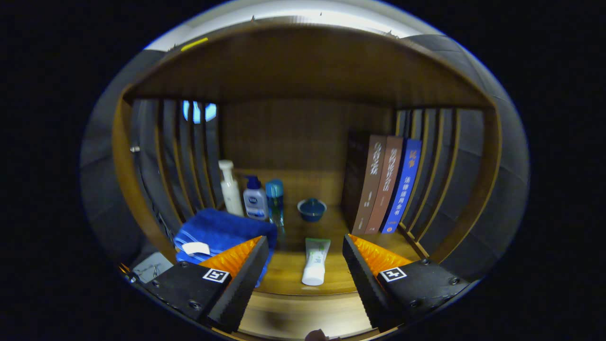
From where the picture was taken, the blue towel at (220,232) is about 9.4 in away.
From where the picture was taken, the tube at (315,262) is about 8.6 in away.
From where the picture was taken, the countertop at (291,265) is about 9.5 in away.
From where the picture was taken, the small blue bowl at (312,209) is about 14.6 in away.
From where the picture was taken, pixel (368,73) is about 6.3 in away.
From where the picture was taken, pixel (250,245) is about 4.5 in away.
